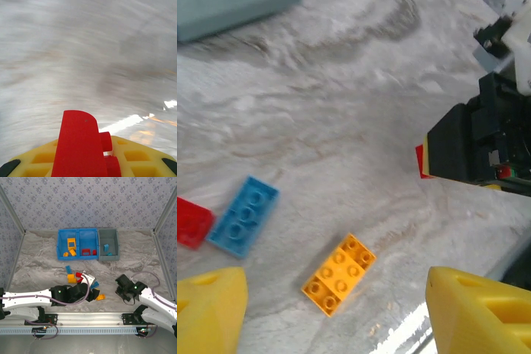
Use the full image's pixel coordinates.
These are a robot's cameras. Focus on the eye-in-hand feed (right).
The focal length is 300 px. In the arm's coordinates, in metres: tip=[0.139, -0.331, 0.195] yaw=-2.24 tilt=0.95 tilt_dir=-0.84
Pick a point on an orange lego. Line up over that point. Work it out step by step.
Orange lego: at (338, 273)
Spot straight below the gripper: (286, 310)
Gap right in the picture ≈ 0.039 m
Gap up in the picture ≈ 0.028 m
Picture right, in the arm's axes = (cos(yaw), sin(yaw)) = (cos(-2.24), sin(-2.24)) = (-0.620, -0.784)
Picture up, in the arm's axes = (-sin(yaw), cos(yaw)) = (0.784, -0.620)
Move = gap right * picture right + gap up * picture up = 0.039 * (-0.620, -0.784) + 0.028 * (0.784, -0.620) = (-0.002, -0.048) m
Goal = tip + move = (0.139, -0.331) + (-0.002, -0.048) = (0.137, -0.379) m
Distance to move = sqrt((-0.002)^2 + (-0.048)^2) = 0.048 m
Lined up to begin with (within 0.02 m)? 0.048 >= 0.02, so no
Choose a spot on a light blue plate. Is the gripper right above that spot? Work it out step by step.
Light blue plate: at (243, 217)
Spot straight below the gripper: (286, 310)
Gap right in the picture ≈ -0.043 m
Gap up in the picture ≈ 0.071 m
Picture right, in the arm's axes = (cos(yaw), sin(yaw)) = (cos(-2.24), sin(-2.24)) = (-0.620, -0.784)
Picture up, in the arm's axes = (-sin(yaw), cos(yaw)) = (0.784, -0.620)
Move = gap right * picture right + gap up * picture up = -0.043 * (-0.620, -0.784) + 0.071 * (0.784, -0.620) = (0.082, -0.010) m
Goal = tip + move = (0.139, -0.331) + (0.082, -0.010) = (0.221, -0.341) m
Distance to move = sqrt(0.082^2 + (-0.010)^2) = 0.083 m
Lined up (within 0.02 m)? 0.083 >= 0.02, so no
